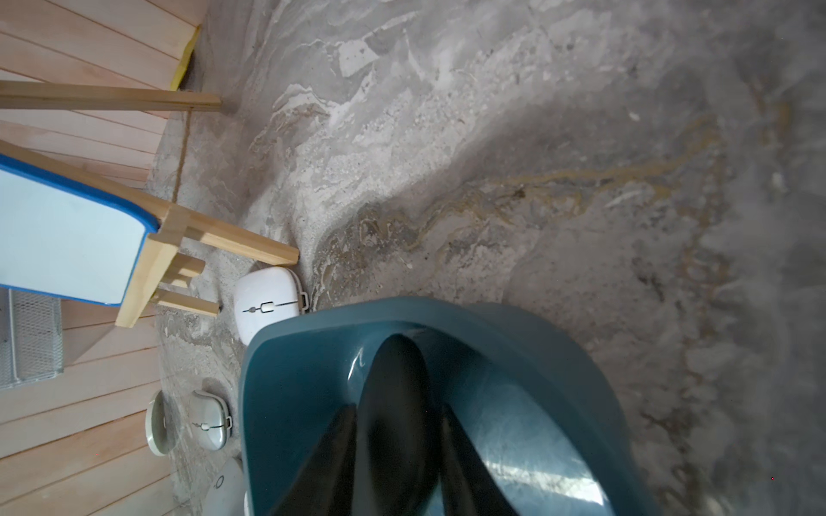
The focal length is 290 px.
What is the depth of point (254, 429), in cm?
14.8
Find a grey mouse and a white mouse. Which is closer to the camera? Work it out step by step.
Grey mouse: at (210, 418), depth ~ 34.2 cm
White mouse: at (271, 299), depth ~ 21.7 cm
Comparison: 21.7 < 34.2
Closer: white mouse
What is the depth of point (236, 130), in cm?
30.0
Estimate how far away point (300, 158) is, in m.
0.223
